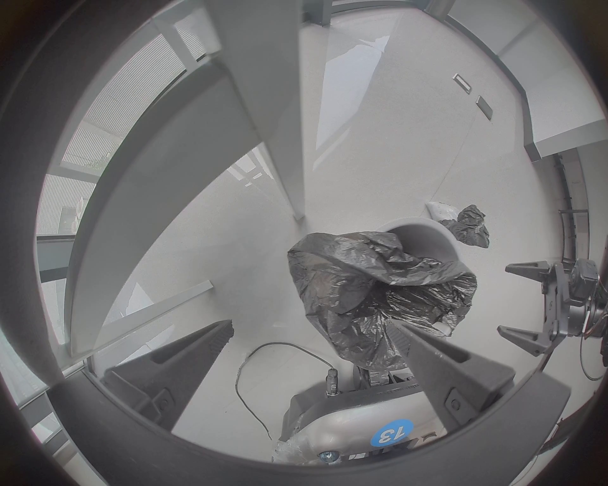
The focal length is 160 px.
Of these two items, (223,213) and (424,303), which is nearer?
(424,303)

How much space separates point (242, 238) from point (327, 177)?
281mm

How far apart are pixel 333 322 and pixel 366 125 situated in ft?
1.737

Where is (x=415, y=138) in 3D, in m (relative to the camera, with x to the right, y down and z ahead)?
(0.361, -0.344, 0.409)

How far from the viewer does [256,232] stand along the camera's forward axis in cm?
42.6

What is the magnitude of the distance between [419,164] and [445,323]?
0.456 meters

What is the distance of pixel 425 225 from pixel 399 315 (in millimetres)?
155

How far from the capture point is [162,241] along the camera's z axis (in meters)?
0.427

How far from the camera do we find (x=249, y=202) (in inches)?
16.62

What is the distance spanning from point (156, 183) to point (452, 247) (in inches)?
12.20

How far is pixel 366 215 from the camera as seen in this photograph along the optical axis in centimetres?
42.4

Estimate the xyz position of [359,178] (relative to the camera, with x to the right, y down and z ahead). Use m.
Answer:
(0.152, -0.179, 0.419)

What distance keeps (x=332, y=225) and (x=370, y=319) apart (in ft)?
0.821

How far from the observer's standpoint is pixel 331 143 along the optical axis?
0.414 meters

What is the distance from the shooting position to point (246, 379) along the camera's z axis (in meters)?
0.451

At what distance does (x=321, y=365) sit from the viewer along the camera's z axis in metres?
0.445

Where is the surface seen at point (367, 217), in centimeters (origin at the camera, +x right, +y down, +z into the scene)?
(17.2, -7.1, 42.4)

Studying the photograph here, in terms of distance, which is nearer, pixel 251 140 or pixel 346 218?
pixel 251 140

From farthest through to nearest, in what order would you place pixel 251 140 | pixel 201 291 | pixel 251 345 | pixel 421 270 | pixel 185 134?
pixel 251 345, pixel 201 291, pixel 421 270, pixel 251 140, pixel 185 134

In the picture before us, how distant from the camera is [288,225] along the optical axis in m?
0.425

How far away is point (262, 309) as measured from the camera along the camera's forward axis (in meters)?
0.437

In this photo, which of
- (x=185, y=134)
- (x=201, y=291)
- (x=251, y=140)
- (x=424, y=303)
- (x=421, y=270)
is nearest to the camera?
(x=185, y=134)

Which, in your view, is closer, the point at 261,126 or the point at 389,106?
the point at 261,126
